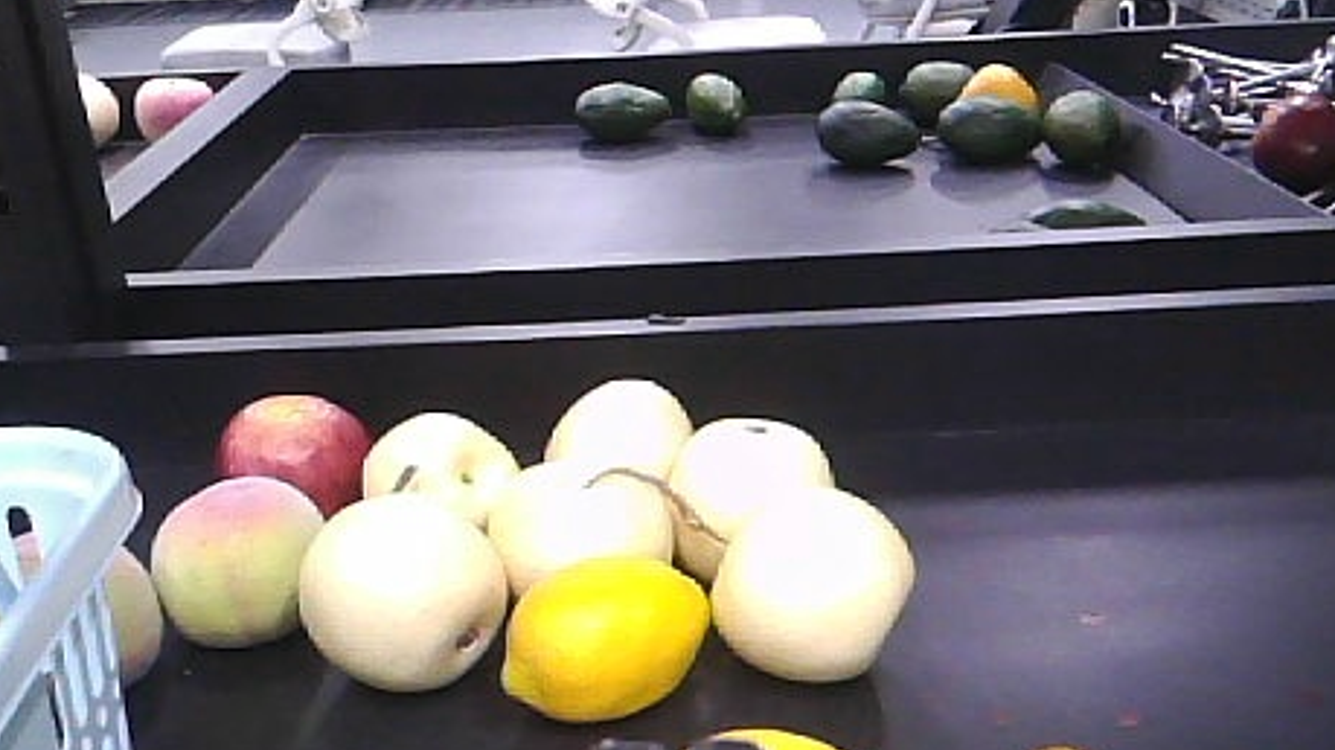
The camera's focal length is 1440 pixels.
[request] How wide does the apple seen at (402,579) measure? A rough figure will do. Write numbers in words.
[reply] eight centimetres
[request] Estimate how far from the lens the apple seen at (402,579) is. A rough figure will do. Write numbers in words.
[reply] fifty-nine centimetres
